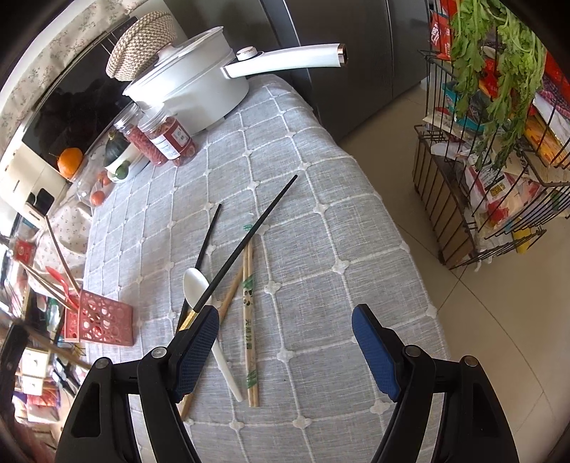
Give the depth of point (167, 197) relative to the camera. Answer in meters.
0.330 m
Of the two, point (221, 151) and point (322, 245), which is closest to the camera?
point (322, 245)
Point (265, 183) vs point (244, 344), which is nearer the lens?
point (244, 344)
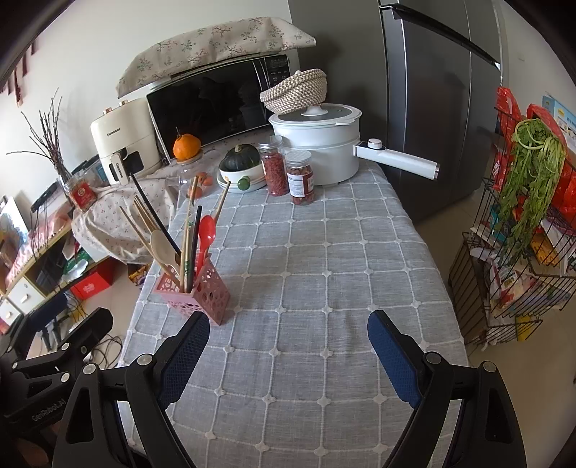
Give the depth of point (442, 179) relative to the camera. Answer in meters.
0.681 m
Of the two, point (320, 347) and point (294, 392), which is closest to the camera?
point (294, 392)
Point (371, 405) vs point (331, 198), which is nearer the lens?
point (371, 405)
